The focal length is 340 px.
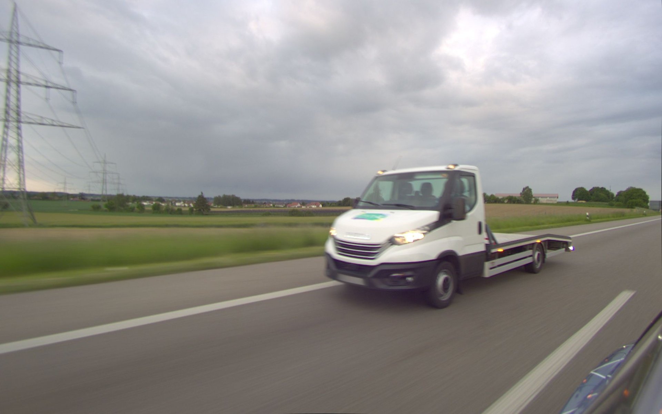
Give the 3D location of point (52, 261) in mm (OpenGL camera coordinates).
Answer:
(-6264, -1286, -7828)

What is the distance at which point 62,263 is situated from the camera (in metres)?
7.94

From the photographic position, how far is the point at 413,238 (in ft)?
16.7

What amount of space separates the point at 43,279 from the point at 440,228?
289 inches

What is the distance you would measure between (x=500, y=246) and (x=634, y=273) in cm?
416

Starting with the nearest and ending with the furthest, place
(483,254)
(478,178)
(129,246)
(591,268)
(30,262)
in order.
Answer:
(483,254) → (478,178) → (30,262) → (591,268) → (129,246)

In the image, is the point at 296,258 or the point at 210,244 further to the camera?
the point at 210,244

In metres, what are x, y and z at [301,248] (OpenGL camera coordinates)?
(-0.82, -1.47, -11.43)

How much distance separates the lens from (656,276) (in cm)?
727

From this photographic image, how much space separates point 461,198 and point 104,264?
8412mm

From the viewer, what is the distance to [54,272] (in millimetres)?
7698

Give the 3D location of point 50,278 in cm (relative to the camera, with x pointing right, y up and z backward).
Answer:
(-537, -141, -664)

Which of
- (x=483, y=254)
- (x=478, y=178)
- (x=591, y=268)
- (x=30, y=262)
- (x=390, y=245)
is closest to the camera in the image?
(x=390, y=245)

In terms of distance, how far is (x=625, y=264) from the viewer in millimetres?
8882

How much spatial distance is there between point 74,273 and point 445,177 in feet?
25.2

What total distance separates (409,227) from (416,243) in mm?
246

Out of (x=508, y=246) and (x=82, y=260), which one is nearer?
(x=508, y=246)

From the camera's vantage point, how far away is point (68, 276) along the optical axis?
6.93 meters

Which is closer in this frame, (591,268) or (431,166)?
(431,166)

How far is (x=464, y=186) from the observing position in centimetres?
545

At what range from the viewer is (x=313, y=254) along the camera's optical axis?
1030cm

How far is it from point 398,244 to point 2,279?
8.19 meters

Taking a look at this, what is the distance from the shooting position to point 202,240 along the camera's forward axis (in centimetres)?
1277
